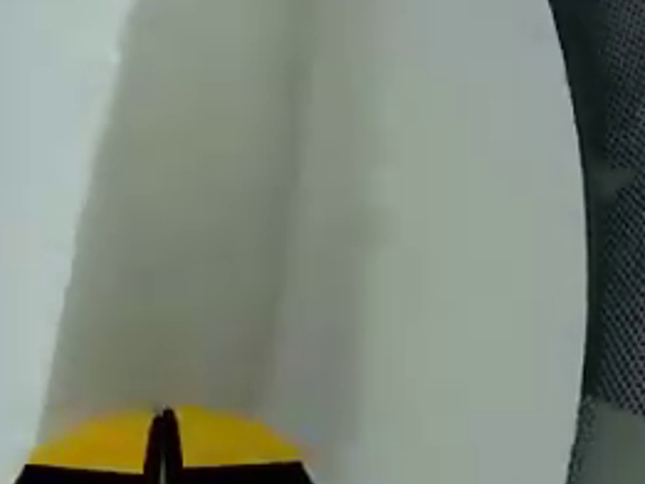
**Question:** Distance to pixel (505, 391) exceeds distance to pixel (191, 25) by how much?
A: 0.016 m B: 0.033 m
**Answer:** B

**Question:** What's the range from the camera to pixel (30, 70)?
A: 0.023 m B: 0.145 m C: 0.042 m D: 0.078 m
**Answer:** B

**Question:** Work out how far pixel (497, 164) is from pixel (505, 391).
A: 0.053 m B: 0.082 m
**Answer:** B

**Question:** Between pixel (6, 267) and pixel (497, 164), what's closest to the camera?
A: pixel (497, 164) B: pixel (6, 267)
**Answer:** B

**Question:** From where this photo was taken, how far away is pixel (65, 191)?
A: 0.144 m B: 0.274 m
**Answer:** A

**Question:** What is the distance between the camera and pixel (606, 312)?
A: 0.223 m B: 0.120 m C: 0.065 m D: 0.412 m
**Answer:** A

